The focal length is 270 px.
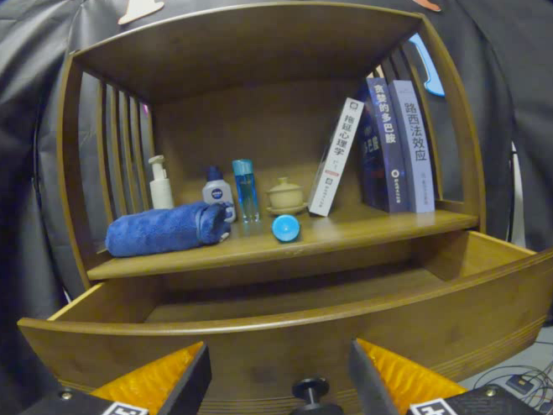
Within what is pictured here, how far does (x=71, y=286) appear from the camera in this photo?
0.602 metres

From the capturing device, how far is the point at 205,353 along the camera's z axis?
0.122 meters

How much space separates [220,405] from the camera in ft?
0.479

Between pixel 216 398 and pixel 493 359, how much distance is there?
24.2 centimetres

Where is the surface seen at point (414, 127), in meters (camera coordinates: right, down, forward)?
(0.209, -0.149, 0.370)

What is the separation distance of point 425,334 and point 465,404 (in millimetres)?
109

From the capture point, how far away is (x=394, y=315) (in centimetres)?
14.5

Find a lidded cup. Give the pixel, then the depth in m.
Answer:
[286, 195], 0.531 m

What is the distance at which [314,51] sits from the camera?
462 mm

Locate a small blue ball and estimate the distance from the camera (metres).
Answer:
(284,228), 0.307 metres

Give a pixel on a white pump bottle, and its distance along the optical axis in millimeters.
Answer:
(159, 183), 529 millimeters

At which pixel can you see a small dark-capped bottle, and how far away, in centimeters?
(216, 191), 56.4 centimeters

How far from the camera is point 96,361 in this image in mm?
147

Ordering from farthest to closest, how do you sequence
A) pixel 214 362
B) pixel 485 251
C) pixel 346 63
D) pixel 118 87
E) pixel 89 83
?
1. pixel 89 83
2. pixel 346 63
3. pixel 118 87
4. pixel 485 251
5. pixel 214 362

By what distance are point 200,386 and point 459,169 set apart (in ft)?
2.949

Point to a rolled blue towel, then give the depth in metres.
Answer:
[167,228], 0.338 metres

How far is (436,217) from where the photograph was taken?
13.25 inches

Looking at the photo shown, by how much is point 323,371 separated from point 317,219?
320 millimetres

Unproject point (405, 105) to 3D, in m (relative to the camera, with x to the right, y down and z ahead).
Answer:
(0.197, -0.190, 0.370)

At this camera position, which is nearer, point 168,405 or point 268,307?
point 168,405

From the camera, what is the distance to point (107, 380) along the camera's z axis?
5.85 inches

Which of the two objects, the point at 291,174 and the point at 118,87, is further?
the point at 291,174

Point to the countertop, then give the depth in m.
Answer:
(361, 234), 0.298 m
